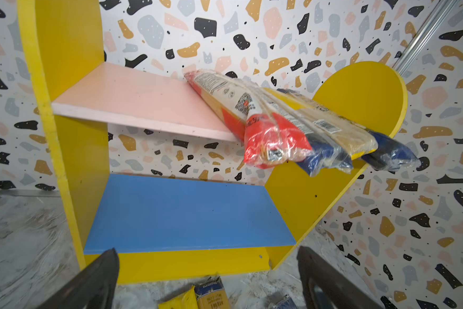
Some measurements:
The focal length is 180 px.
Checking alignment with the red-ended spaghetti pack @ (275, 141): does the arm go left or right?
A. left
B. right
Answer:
B. right
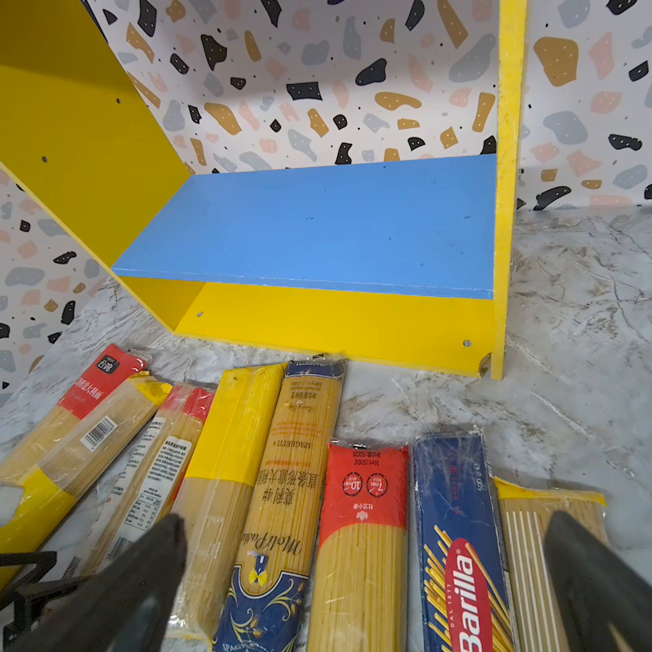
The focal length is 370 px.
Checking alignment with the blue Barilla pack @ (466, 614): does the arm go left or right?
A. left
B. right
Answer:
B. right
